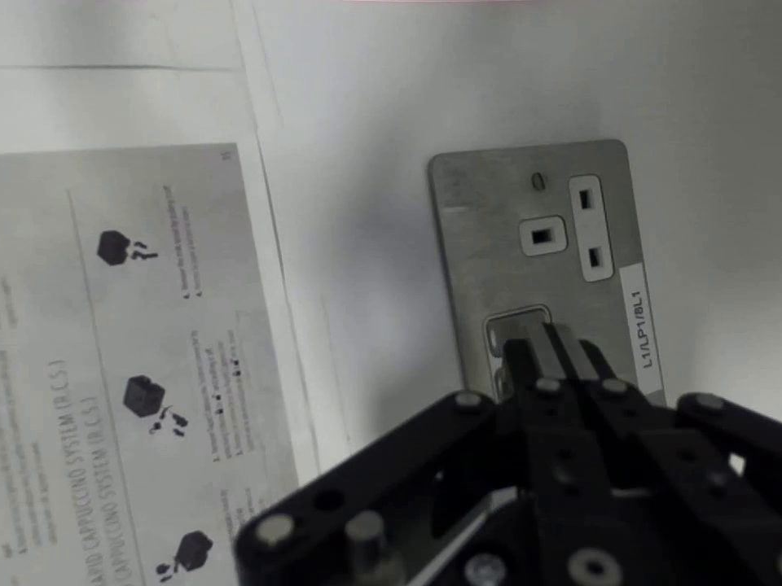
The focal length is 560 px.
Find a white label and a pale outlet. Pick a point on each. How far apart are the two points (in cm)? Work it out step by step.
White label: pixel (633, 275), depth ≈ 22.0 cm
Pale outlet: pixel (586, 188), depth ≈ 21.2 cm
Difference in the image plane ≈ 3.9 cm
Depth difference = 22.0 - 21.2 = 0.8 cm
Total distance = sqrt(difference in the image plane^2 + depth difference^2) = sqrt(3.9^2 + 0.8^2) = 4.0 cm
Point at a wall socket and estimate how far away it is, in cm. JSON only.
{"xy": [535, 202], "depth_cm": 20.2}
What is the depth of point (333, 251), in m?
0.173
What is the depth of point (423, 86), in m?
0.188
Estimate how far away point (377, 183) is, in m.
0.180
